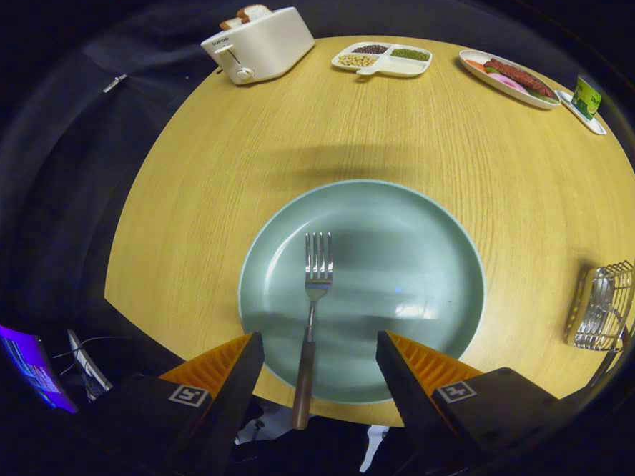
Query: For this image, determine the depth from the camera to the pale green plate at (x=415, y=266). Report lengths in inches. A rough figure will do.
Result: 7
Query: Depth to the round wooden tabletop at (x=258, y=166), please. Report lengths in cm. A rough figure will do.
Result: 27
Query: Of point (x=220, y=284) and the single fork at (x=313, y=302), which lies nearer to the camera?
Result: single fork at (x=313, y=302)
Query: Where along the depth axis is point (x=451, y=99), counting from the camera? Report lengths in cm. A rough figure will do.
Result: 23
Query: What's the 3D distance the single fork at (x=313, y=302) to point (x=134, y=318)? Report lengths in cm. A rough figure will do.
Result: 31
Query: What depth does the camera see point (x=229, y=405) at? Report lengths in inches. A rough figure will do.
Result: 3
